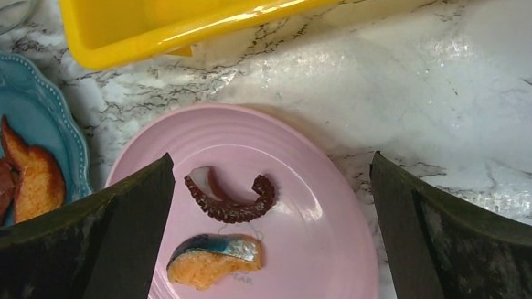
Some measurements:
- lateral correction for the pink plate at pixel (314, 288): right
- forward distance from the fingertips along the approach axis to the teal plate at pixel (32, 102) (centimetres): 12.3
